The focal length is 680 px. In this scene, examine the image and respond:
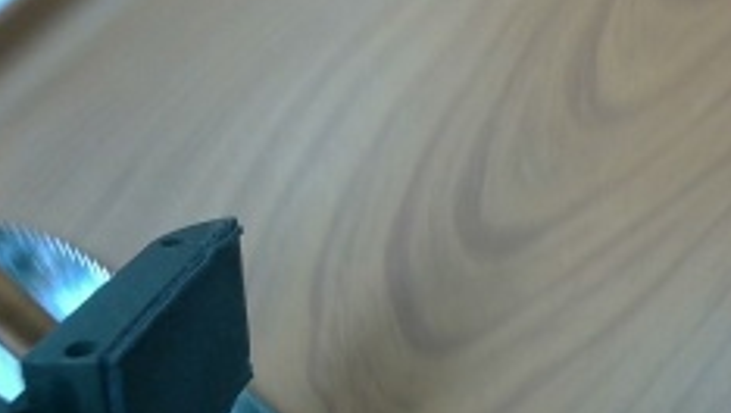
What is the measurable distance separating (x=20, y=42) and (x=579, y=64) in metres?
0.14

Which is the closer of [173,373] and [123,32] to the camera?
[173,373]

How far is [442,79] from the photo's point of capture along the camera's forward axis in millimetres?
175

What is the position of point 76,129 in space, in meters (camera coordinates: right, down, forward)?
(-0.067, -0.018, 0.168)

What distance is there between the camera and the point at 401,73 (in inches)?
6.89

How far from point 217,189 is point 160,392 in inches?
3.66

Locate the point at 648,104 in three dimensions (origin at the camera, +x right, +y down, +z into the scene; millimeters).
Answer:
(76, -27, 174)

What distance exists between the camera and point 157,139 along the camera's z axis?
16.8cm

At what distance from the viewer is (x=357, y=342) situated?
155mm

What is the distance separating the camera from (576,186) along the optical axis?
0.548 feet

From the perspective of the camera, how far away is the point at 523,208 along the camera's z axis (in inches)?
6.49

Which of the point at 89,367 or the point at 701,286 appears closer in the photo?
the point at 89,367

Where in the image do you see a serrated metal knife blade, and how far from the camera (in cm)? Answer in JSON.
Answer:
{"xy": [35, 258], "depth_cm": 16.0}

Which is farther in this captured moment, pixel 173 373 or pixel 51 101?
pixel 51 101

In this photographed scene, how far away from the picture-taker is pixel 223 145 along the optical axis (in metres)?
0.17

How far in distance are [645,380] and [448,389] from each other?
48 millimetres

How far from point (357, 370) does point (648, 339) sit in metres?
0.07

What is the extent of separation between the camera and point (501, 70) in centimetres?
17.6
